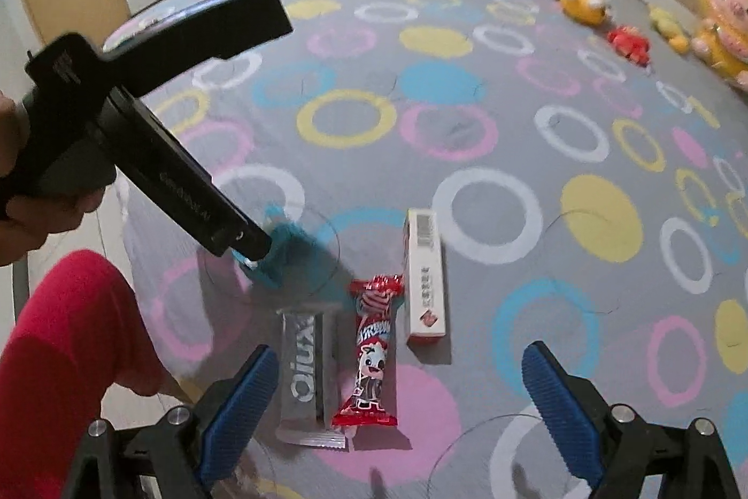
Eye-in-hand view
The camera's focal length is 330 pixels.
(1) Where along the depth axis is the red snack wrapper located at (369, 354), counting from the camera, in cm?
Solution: 20.2
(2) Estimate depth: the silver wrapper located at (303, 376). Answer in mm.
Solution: 209
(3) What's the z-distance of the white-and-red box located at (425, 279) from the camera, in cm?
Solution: 23.0
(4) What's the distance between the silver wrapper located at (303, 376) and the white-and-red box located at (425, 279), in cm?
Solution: 10.9
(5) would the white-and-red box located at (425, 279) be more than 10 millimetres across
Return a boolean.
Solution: true
